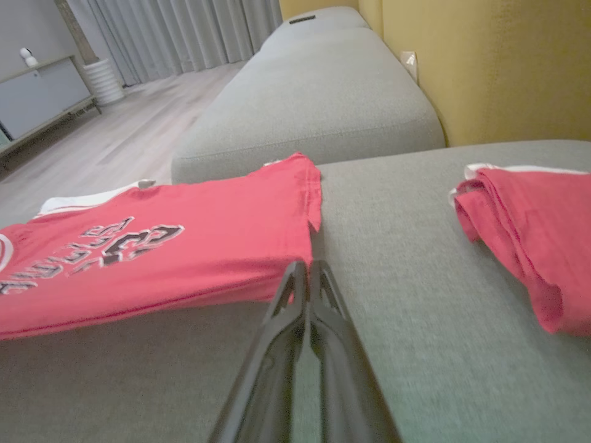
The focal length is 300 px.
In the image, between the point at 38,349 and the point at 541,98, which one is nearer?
the point at 38,349

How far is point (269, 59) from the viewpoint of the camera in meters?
1.045

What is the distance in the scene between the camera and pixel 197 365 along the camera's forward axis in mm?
186

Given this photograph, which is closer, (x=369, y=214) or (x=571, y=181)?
(x=571, y=181)

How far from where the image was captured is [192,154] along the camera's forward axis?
622 mm

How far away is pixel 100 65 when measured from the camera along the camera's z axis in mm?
2935

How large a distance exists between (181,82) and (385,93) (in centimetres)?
315.4

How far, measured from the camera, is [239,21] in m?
3.298

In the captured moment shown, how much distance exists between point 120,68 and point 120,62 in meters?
0.067

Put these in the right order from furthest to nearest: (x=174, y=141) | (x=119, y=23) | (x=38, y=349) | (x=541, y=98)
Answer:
(x=119, y=23) → (x=174, y=141) → (x=541, y=98) → (x=38, y=349)

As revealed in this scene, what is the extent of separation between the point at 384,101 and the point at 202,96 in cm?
225.0

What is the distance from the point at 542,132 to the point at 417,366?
47.5 cm

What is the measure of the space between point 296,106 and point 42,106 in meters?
2.537

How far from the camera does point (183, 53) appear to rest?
3.528 meters

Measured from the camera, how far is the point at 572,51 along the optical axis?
15.14 inches

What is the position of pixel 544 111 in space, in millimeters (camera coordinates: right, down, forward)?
(364, -162, 434)

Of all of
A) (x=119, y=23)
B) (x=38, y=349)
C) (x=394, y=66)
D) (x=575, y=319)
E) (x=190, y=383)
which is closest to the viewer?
(x=575, y=319)

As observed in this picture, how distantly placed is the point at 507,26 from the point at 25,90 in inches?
111.94

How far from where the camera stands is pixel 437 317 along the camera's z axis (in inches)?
7.10

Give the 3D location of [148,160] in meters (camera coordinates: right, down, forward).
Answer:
(-0.764, -0.313, 1.620)

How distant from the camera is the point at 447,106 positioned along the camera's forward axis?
558 millimetres

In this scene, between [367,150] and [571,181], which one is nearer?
[571,181]

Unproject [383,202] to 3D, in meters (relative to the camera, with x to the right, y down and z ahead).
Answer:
(0.083, -0.018, 0.288)
